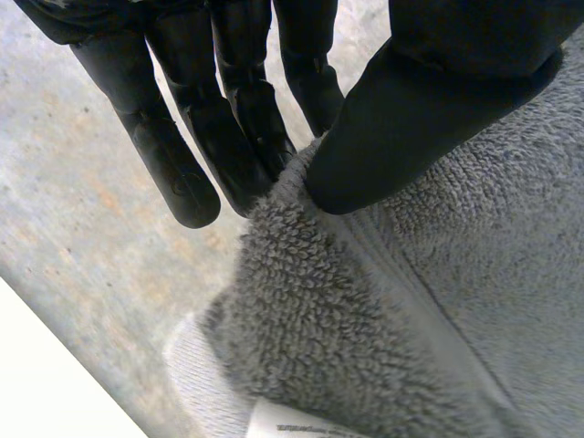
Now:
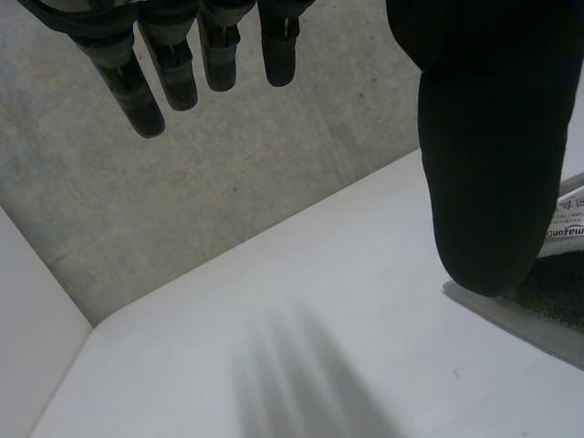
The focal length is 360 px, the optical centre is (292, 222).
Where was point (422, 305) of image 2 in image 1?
out of view
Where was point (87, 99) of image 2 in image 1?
[188, 301]
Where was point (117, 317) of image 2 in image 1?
out of view
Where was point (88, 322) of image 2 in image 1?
out of view
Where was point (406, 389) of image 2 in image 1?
out of view
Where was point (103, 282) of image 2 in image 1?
out of view
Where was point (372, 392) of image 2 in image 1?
out of view
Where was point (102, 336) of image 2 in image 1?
out of view
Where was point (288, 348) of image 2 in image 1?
out of view
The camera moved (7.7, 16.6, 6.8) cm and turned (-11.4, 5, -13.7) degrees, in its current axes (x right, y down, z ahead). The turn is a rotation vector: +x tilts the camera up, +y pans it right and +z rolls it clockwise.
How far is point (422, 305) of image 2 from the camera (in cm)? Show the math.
Match in image 1: out of view, so can't triangulate
Depth ≈ 31.2 cm
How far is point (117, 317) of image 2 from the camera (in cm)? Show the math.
Match in image 1: out of view, so can't triangulate
Depth ≈ 65.1 cm
